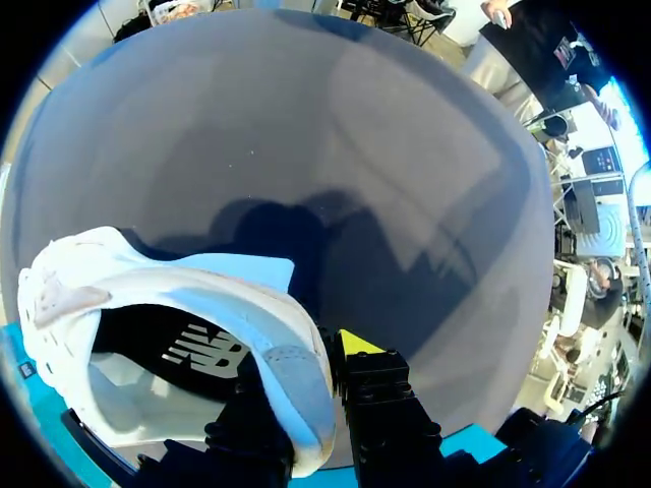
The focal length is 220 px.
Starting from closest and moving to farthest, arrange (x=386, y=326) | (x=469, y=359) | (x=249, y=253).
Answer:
(x=249, y=253)
(x=386, y=326)
(x=469, y=359)

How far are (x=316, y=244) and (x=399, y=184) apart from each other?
3.78 inches

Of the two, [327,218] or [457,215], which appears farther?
[457,215]

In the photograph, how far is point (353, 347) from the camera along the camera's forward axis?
0.311 feet

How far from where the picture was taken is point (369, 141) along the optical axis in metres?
0.180

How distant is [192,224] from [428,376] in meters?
0.287

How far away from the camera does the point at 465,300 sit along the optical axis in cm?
20.5

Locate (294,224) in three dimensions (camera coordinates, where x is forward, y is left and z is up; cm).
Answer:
(16.7, 2.3, 1.9)

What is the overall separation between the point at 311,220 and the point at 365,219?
0.046 meters

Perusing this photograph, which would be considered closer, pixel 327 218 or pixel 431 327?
pixel 327 218

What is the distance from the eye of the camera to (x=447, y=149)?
0.658 feet

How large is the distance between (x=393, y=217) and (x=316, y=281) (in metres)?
0.088

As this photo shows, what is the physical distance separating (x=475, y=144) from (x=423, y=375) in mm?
301

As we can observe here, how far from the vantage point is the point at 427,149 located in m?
0.194

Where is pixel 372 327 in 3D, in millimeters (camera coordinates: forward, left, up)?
(180, -44, -70)

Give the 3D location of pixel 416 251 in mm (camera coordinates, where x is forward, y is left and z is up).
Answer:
(189, -87, -2)

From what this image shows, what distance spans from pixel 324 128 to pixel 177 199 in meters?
0.143

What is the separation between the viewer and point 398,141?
7.35 inches

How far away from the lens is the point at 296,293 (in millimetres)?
166

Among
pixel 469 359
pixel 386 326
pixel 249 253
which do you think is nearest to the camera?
pixel 249 253

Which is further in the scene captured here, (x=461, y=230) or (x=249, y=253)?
(x=461, y=230)

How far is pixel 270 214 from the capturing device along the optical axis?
16.3 centimetres

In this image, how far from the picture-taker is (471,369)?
0.213 meters
